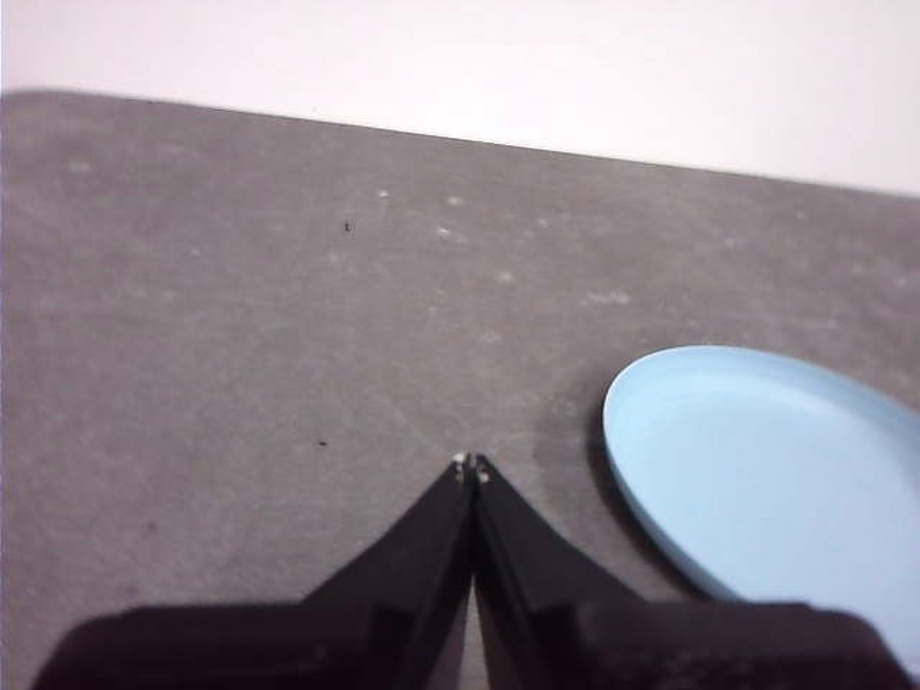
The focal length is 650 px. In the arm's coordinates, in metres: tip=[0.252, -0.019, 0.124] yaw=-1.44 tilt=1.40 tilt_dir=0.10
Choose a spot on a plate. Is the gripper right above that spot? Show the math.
Plate: at (771, 467)
Going straight down, the gripper lands: below the picture
Error right in the picture: about 0.177 m
Error up in the picture: about 0.160 m
Picture right, in the arm's axes = (cos(yaw), sin(yaw)) = (cos(-1.44), sin(-1.44)) = (0.130, -0.991)
Picture up, in the arm's axes = (-sin(yaw), cos(yaw)) = (0.991, 0.130)
Move = error right * picture right + error up * picture up = 0.177 * (0.130, -0.991) + 0.160 * (0.991, 0.130) = (0.182, -0.155) m
Goal = tip + move = (0.252, -0.019) + (0.182, -0.155) = (0.434, -0.174) m
Length of the move = sqrt(0.182^2 + (-0.155)^2) = 0.239 m
Lined up (within 0.02 m)? 0.239 >= 0.02, so no
